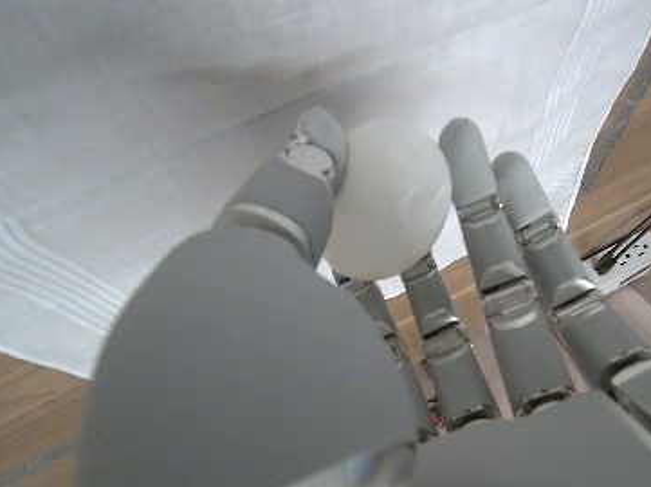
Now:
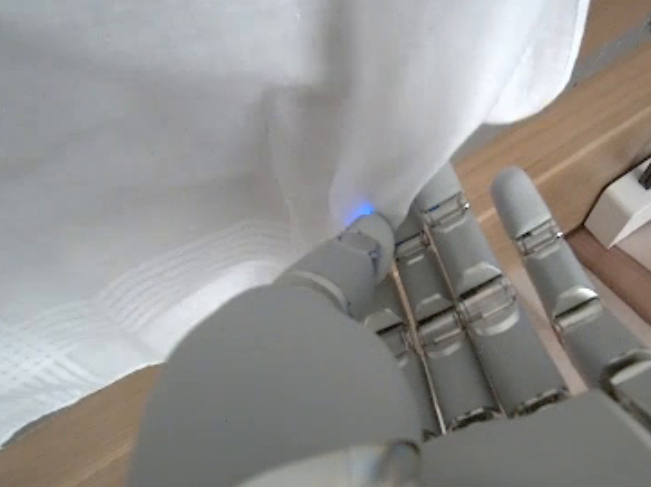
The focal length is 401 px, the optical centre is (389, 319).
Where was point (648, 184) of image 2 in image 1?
[601, 271]
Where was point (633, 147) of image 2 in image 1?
[594, 240]
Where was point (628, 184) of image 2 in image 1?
[586, 269]
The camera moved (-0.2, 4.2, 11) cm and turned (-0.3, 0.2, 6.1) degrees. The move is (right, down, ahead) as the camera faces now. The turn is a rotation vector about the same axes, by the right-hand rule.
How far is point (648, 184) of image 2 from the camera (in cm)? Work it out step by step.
In image 1: (601, 271)
Lens distortion: small, but non-square pixels can throw off triangulation
Estimated depth ≈ 43.8 cm
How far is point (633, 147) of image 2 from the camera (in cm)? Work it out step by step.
In image 1: (594, 240)
Lens distortion: small, but non-square pixels can throw off triangulation
Estimated depth ≈ 41.4 cm
